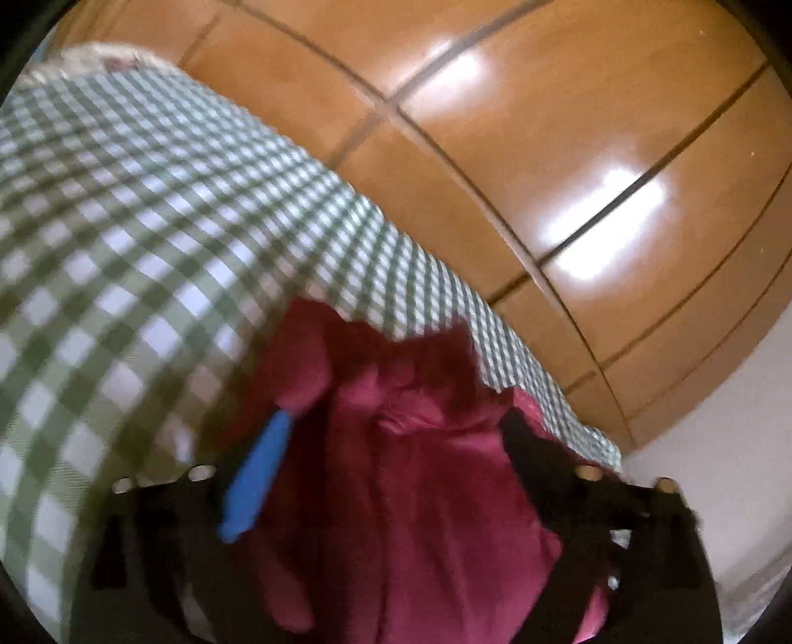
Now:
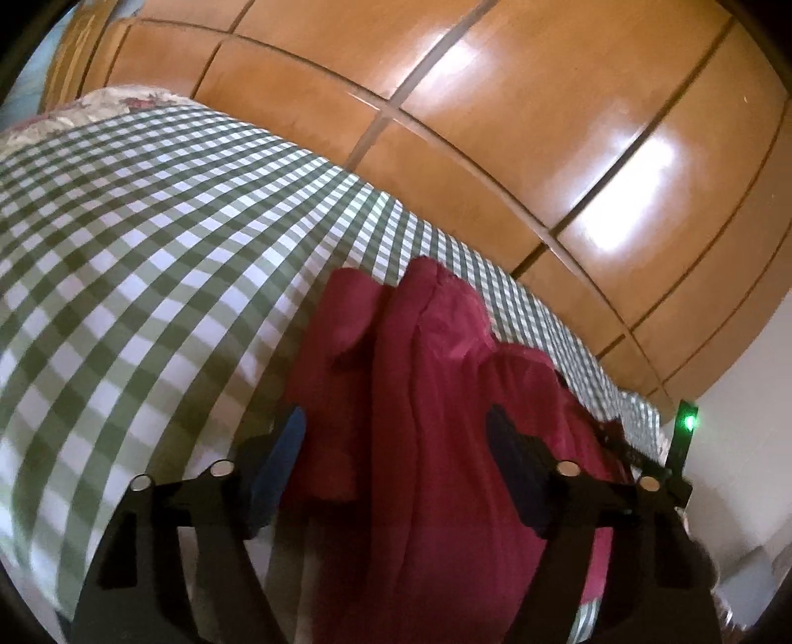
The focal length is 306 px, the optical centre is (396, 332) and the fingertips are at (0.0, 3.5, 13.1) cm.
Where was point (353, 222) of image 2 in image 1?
[327, 231]
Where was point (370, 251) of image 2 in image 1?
[342, 268]
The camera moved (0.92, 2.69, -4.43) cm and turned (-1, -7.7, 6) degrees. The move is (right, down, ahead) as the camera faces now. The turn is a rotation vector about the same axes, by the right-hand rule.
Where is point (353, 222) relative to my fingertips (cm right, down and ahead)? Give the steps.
Same point in image 1: (327, 231)
Lens distortion: too large to triangulate
Depth by eye: about 33.5 cm
Right of the camera: about -4.9 cm
Down from the camera: about -12.8 cm
Offset = (right, down, depth) - fingertips = (-4.9, -12.8, 33.5) - (0.0, 3.5, 13.1) = (-4.9, -16.3, 20.4) cm
Between the fingers? no
